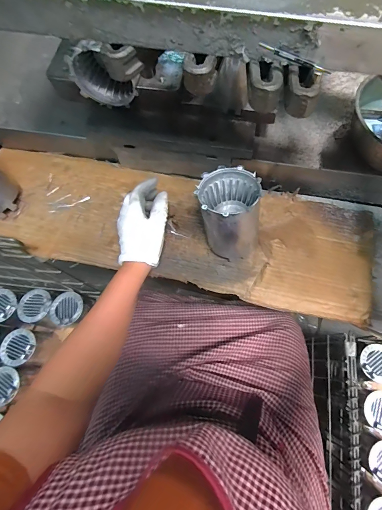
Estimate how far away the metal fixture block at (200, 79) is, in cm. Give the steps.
Opposite edges: (194, 55), (194, 97)
True size: about 4.2 cm
Apparent size = 97 - 55 = 42 px
Focal length: about 290 px
Depth = focal length * true size / apparent size = 290 * 4.2 / 42 = 29.0 cm
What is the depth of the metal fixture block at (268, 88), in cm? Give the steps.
Opposite edges: (257, 61), (257, 113)
True size: about 5.0 cm
Apparent size = 113 - 61 = 52 px
Depth = focal length * true size / apparent size = 290 * 5.0 / 52 = 27.9 cm
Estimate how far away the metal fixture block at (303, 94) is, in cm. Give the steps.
Opposite edges: (298, 66), (298, 118)
True size: about 5.0 cm
Apparent size = 118 - 66 = 52 px
Depth = focal length * true size / apparent size = 290 * 5.0 / 52 = 27.9 cm
